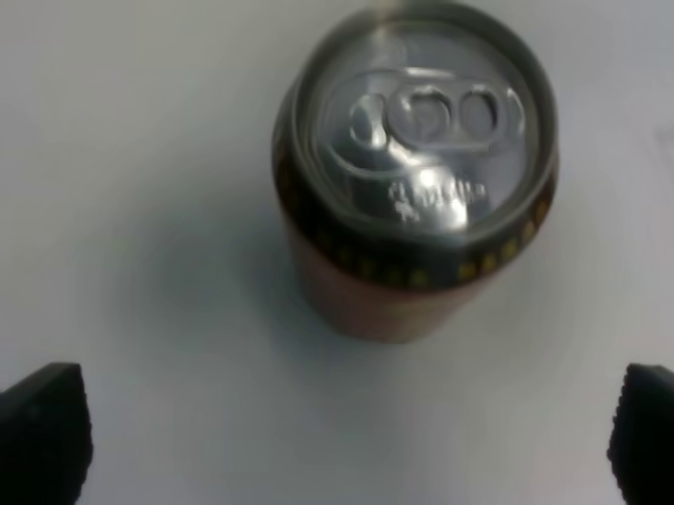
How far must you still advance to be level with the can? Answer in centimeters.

2.5 centimeters.

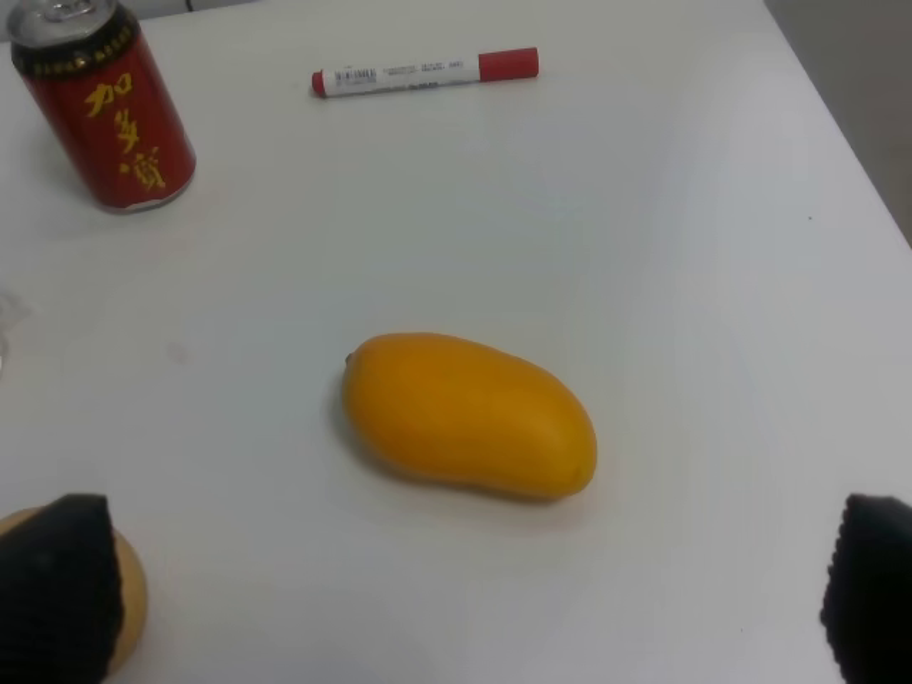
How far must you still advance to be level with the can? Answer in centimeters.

34.8 centimeters.

